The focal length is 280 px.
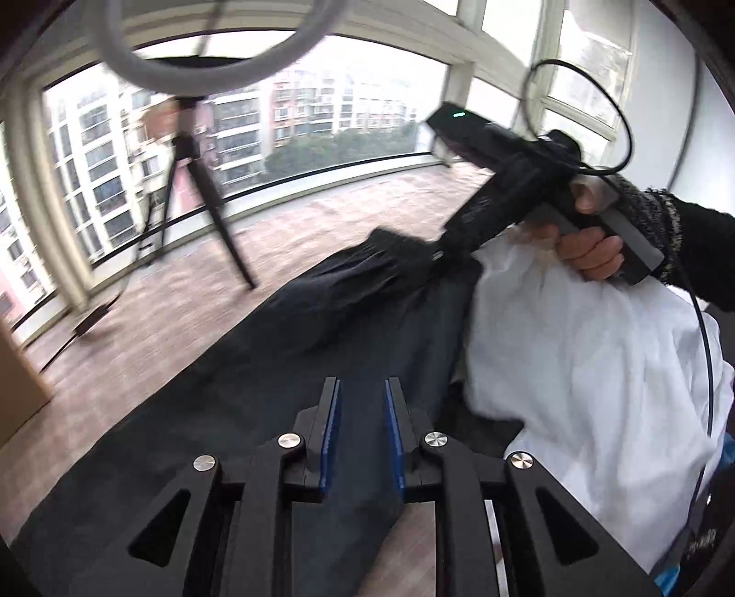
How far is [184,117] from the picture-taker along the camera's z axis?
0.559 ft

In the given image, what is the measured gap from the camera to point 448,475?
0.202 ft

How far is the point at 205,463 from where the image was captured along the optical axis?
62 millimetres

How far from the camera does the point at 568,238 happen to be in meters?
0.176

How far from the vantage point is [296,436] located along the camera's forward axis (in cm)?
7.7

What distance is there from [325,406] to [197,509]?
0.191 feet

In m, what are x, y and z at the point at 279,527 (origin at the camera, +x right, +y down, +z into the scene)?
(-0.018, 0.048, 0.046)

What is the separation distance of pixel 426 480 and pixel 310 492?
0.104 ft

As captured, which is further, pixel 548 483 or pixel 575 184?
pixel 575 184

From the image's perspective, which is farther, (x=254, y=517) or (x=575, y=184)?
(x=575, y=184)

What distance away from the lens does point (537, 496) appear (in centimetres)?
5.2

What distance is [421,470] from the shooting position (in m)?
0.069

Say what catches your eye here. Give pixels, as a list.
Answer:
- white fabric [588, 368]

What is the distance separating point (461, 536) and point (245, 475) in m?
0.058

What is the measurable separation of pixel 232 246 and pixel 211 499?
0.270 metres

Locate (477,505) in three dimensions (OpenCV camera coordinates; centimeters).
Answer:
(2.6, 4.6, 5.0)

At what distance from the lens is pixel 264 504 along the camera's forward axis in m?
0.051
